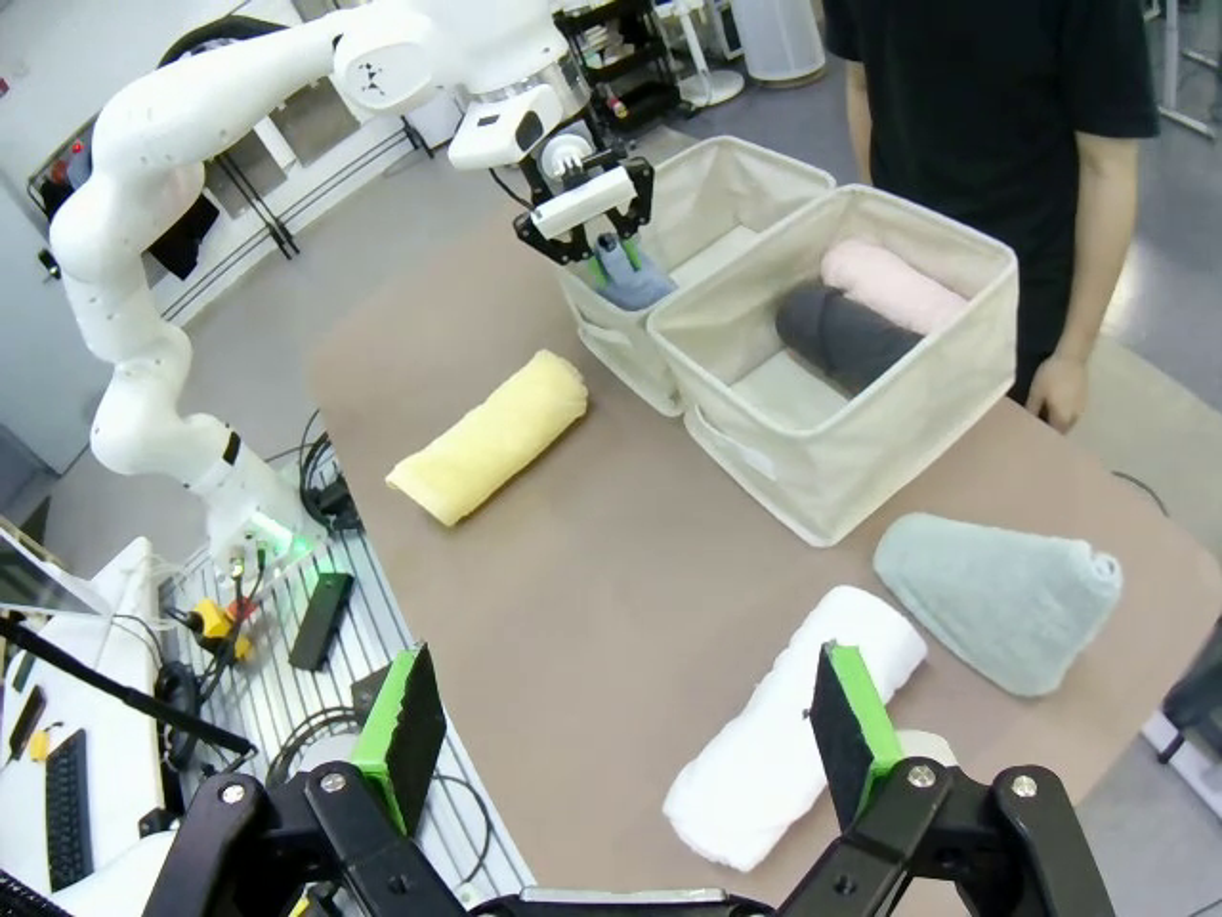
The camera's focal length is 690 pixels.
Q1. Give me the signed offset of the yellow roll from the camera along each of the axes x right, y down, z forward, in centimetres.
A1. (-11.3, -4.2, 71.1)

